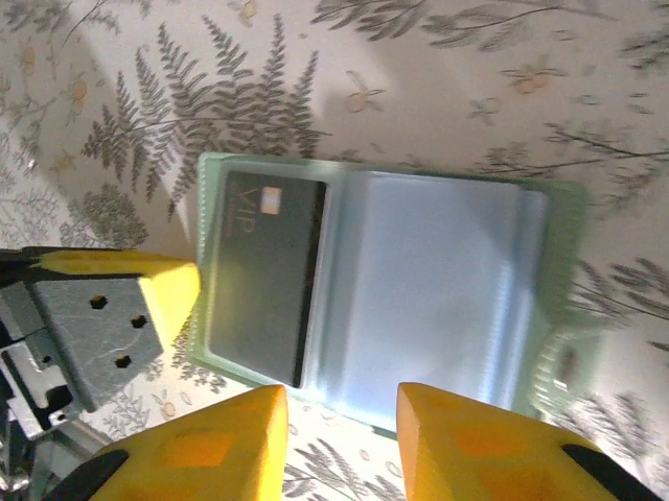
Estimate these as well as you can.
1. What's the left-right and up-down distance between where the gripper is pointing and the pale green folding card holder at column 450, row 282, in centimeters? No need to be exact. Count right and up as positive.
[4, 0]
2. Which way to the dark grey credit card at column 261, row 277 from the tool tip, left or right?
left
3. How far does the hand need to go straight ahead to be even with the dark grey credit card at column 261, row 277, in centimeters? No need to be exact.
8
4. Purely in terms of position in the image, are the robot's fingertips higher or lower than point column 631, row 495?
higher
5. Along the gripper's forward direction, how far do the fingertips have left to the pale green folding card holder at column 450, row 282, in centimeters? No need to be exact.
5
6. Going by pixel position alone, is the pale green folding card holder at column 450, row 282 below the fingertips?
no
